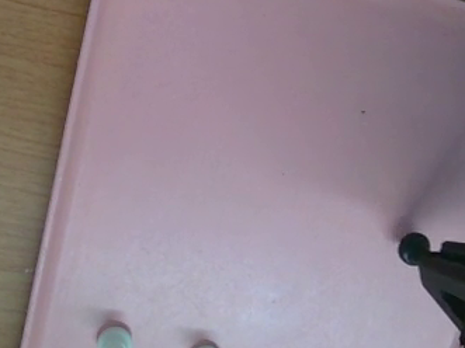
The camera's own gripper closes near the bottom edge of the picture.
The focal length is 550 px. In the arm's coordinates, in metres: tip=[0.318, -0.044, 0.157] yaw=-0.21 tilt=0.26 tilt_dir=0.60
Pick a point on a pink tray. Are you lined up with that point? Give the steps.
Pink tray: pixel (283, 110)
Spot straight below the gripper: (147, 141)
Error right in the image ≈ 0.059 m
Error up in the image ≈ 0.012 m
Image right, in the arm's axes = (cos(yaw), sin(yaw)) = (cos(-0.21), sin(-0.21)) = (0.978, -0.208)
Image up, in the arm's axes = (-sin(yaw), cos(yaw)) = (0.208, 0.978)
Move = error right × image right + error up × image up = 0.059 × (0.978, -0.208) + 0.012 × (0.208, 0.978) = (0.060, -0.001) m
Target = tip + move = (0.318, -0.044) + (0.060, -0.001) = (0.378, -0.045) m
Distance to move = √(0.060² + (-0.001)²) = 0.060 m
Lined up (within 0.02 m)? 0.060 ≥ 0.02, so no
